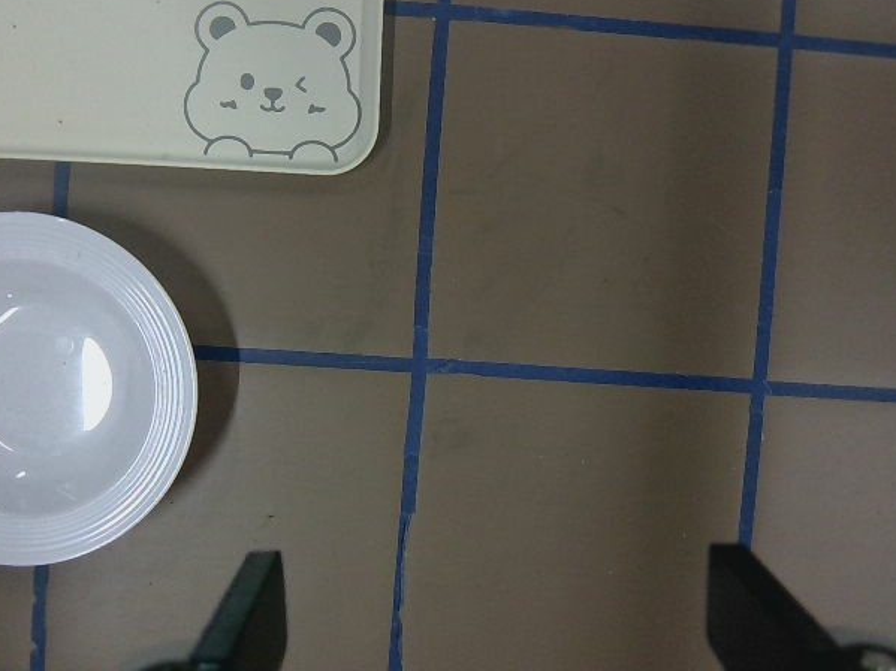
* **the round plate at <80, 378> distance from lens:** 0.46 m
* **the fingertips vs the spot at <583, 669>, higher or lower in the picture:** higher
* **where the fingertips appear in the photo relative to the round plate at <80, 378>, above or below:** below
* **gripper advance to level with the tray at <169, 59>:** 0.32 m
